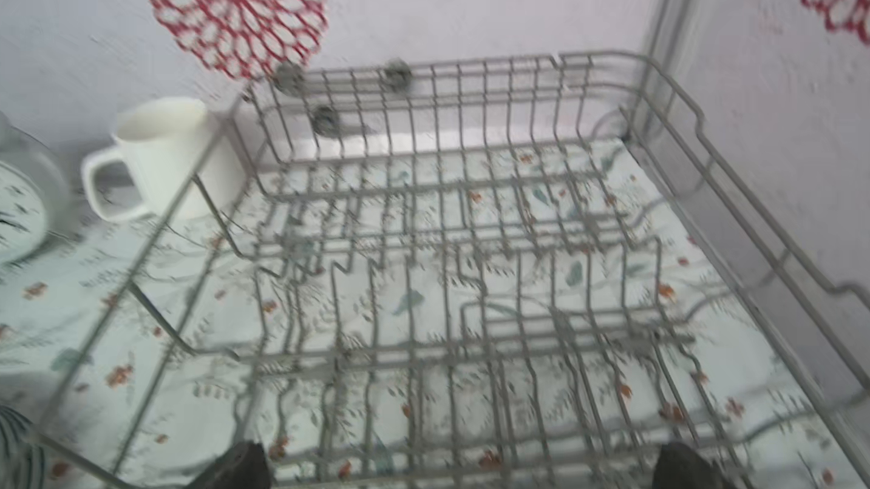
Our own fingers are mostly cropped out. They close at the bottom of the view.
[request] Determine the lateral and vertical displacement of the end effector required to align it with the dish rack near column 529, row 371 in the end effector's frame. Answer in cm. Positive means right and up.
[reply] [4.8, -13.2]
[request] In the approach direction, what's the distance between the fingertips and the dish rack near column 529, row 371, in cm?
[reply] 16.8
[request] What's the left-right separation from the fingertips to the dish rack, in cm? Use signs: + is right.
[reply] 4.8
